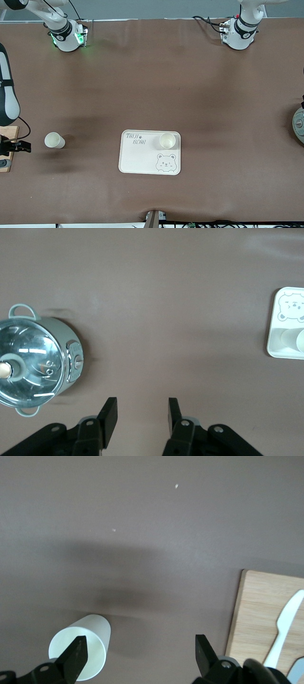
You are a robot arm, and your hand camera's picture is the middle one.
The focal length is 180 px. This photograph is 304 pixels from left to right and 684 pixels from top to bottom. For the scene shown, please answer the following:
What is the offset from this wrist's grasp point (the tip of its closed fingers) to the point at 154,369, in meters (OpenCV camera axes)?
(0.014, 0.023, 0.448)

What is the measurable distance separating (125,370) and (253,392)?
43.7 centimetres

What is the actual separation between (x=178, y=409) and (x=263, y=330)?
0.572m

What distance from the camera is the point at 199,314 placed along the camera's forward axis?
58.6 cm

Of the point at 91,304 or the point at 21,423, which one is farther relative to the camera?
the point at 21,423

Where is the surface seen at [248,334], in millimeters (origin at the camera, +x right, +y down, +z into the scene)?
(305, -32, 591)

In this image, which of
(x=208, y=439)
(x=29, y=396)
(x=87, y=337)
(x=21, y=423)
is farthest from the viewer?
(x=21, y=423)

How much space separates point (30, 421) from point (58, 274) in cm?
51.6

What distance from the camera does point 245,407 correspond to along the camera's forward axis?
623 mm

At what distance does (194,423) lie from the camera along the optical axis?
0.382 feet

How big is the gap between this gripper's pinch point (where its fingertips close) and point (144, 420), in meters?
0.514

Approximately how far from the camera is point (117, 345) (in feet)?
1.982

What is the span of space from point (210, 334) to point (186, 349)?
88mm

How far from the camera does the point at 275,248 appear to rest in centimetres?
55.6

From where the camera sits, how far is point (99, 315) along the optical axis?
23.33 inches

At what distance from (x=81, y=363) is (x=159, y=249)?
1.371 ft

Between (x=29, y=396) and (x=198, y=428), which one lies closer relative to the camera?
(x=198, y=428)

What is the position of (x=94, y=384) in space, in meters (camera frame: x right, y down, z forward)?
(-0.199, 0.139, 0.623)

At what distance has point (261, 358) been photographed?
60.0 centimetres

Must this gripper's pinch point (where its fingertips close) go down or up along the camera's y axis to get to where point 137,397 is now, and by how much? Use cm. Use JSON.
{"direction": "down", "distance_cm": 11.9}

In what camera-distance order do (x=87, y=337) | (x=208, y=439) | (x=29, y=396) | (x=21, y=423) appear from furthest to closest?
(x=21, y=423) → (x=87, y=337) → (x=29, y=396) → (x=208, y=439)

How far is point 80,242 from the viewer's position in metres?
0.564

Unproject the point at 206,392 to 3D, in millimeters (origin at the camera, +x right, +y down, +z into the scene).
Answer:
(180, 162, 618)

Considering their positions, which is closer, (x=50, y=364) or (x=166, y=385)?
(x=50, y=364)

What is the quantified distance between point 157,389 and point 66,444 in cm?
52.9

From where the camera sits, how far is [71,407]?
0.636m

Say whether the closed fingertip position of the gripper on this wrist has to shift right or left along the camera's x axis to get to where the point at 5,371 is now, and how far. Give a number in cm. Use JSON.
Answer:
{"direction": "left", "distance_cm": 33.4}
